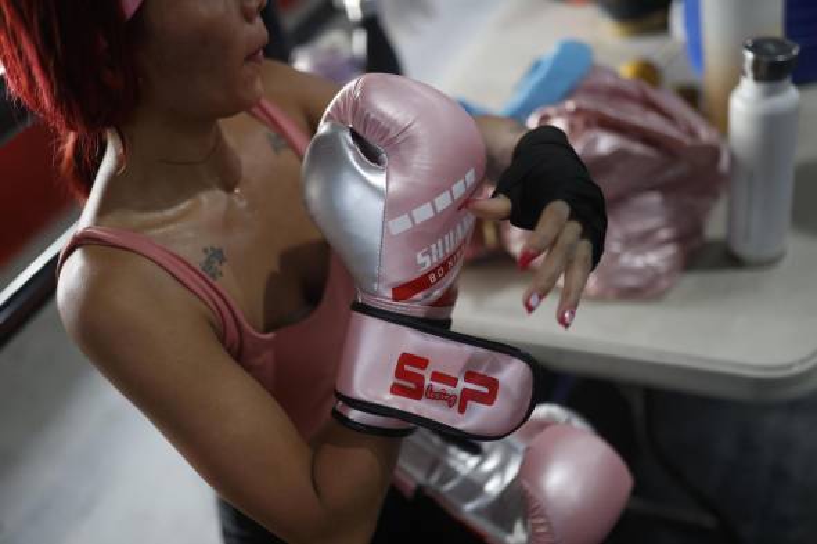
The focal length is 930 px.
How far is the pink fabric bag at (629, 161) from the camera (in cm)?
112.5
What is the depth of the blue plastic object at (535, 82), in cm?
122.9
